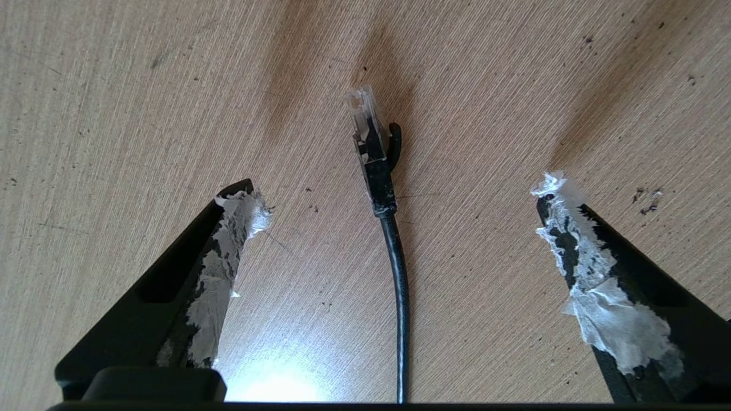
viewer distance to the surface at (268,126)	13.3 cm
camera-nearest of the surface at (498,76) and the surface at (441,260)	the surface at (498,76)
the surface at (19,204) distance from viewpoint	15.4 cm
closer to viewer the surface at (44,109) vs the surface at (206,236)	the surface at (206,236)
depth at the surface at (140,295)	7.2 cm
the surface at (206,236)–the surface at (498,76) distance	10.1 cm
